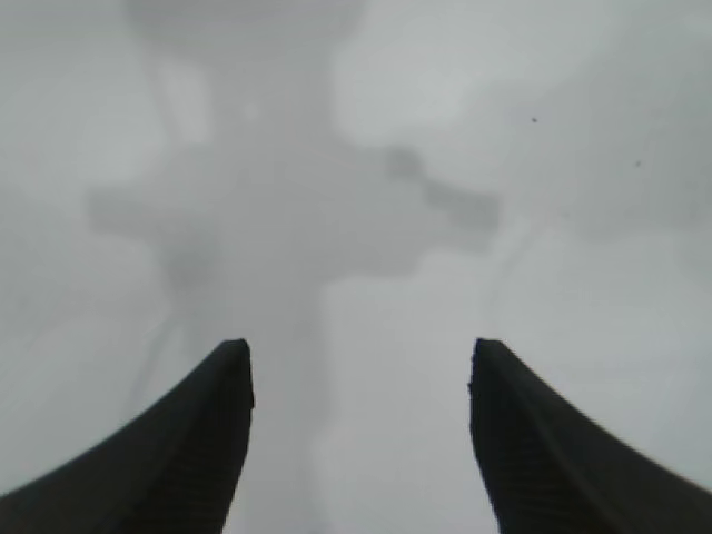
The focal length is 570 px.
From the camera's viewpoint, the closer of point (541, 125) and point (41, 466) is point (541, 125).
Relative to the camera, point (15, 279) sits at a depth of 10.6 inches.
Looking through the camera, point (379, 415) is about 11.4 inches away.
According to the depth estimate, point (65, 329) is 10.9 inches from the camera.
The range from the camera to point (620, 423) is 11.4 inches.
